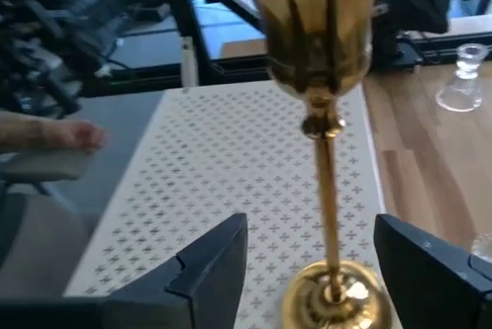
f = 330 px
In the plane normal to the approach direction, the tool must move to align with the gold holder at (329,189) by 4 mm right and 10 mm up.
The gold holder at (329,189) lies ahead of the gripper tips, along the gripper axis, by 7 mm.
